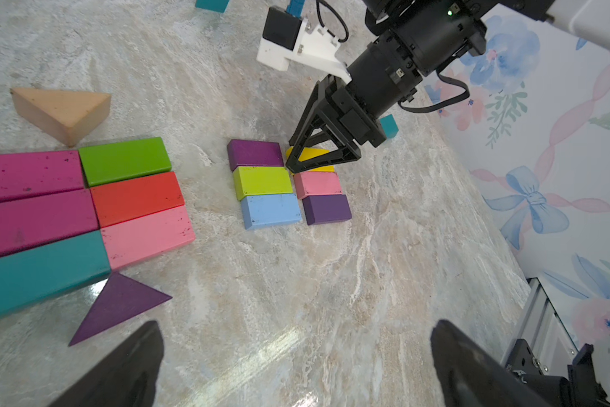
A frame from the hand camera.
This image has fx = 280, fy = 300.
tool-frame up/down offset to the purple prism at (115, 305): Down by 2.4 inches.
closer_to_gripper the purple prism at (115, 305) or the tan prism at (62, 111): The purple prism.
